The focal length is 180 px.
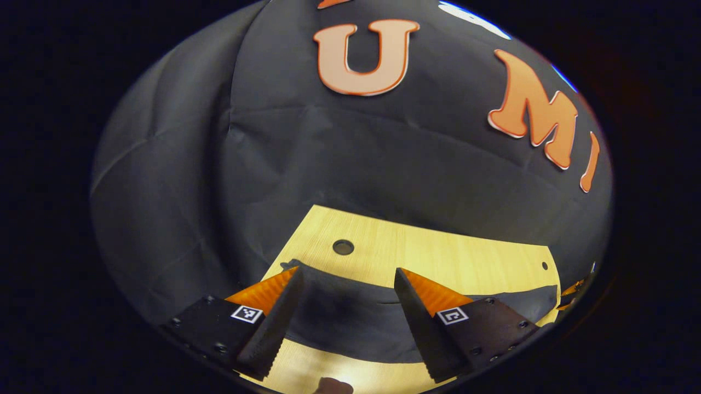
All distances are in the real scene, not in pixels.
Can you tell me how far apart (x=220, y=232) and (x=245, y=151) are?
344mm

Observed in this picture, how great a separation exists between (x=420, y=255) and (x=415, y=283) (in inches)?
12.59

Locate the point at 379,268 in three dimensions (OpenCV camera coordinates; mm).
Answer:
(67, 174, 362)

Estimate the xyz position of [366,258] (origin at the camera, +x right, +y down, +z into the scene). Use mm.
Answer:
(38, 151, 385)

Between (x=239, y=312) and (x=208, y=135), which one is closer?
(x=239, y=312)

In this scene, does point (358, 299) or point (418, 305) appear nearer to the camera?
point (418, 305)

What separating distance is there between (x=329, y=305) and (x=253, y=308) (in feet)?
0.872

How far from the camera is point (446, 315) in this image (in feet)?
0.206

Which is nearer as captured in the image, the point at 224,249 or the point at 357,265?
the point at 357,265

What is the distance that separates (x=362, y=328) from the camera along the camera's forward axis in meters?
0.246

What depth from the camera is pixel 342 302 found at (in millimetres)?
289

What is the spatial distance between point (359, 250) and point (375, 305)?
0.512ft

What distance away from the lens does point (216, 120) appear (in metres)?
0.385

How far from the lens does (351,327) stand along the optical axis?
24.6cm

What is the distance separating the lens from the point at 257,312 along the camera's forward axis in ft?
0.217

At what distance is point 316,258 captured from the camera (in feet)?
1.229

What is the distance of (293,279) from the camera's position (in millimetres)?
124

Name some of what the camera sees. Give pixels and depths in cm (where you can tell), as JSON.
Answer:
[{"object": "black cloth wall", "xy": [328, 153]}, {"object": "jeans", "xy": [350, 317], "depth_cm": 26.4}, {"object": "table", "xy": [438, 257], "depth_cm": 38.9}]
